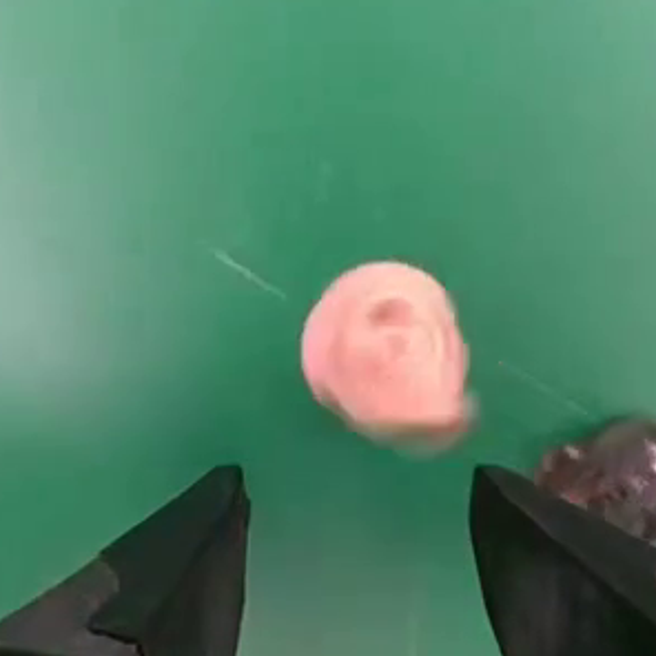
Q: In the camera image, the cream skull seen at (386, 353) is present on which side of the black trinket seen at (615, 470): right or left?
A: Left
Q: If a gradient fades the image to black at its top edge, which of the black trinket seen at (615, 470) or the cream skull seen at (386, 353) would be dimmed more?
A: The cream skull
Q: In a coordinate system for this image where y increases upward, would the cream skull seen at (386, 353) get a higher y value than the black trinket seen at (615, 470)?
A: Yes
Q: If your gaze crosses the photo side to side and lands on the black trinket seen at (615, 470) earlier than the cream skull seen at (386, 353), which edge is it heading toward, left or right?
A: Left
